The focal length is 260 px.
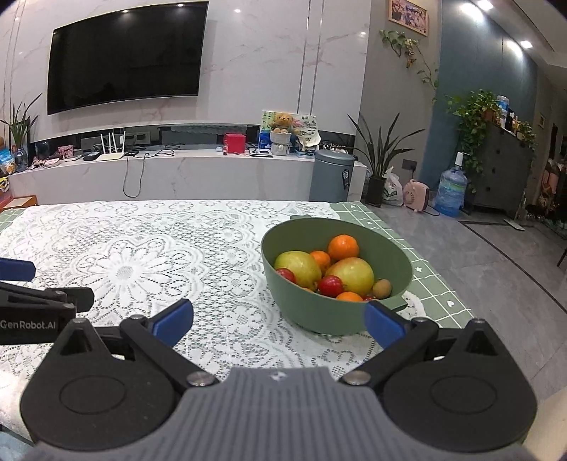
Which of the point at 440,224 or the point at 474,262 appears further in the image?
the point at 440,224

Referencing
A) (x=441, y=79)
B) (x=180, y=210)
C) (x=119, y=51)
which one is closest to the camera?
(x=180, y=210)

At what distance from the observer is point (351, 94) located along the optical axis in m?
1.77

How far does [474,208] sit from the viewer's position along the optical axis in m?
2.20

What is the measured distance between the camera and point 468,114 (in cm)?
180.8

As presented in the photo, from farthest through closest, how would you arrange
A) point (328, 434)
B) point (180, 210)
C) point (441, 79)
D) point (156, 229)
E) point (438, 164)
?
point (438, 164) → point (441, 79) → point (180, 210) → point (156, 229) → point (328, 434)

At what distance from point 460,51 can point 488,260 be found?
6.592ft

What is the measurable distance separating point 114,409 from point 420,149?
8.538 ft

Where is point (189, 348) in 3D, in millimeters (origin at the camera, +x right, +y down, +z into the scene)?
(-102, 123, 270)

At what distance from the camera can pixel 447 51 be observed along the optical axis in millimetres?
1623

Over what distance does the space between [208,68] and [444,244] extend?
1990mm

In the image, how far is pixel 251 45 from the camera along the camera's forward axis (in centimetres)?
147.4

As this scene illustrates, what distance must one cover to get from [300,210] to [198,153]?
1.26m

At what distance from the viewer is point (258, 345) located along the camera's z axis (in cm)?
28.7

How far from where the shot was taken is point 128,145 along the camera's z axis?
5.239ft

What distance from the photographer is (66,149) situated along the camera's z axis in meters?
1.50

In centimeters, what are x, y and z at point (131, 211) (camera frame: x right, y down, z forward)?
(-35.5, -6.5, 56.4)

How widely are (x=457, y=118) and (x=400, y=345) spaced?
2.79 metres

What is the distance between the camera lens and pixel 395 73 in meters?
1.72

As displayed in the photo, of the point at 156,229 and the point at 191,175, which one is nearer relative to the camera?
the point at 156,229

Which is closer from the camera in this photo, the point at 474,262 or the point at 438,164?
the point at 474,262

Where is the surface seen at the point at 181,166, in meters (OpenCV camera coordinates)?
(-0.616, -0.457, 1.560)

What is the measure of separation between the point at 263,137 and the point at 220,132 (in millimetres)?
320
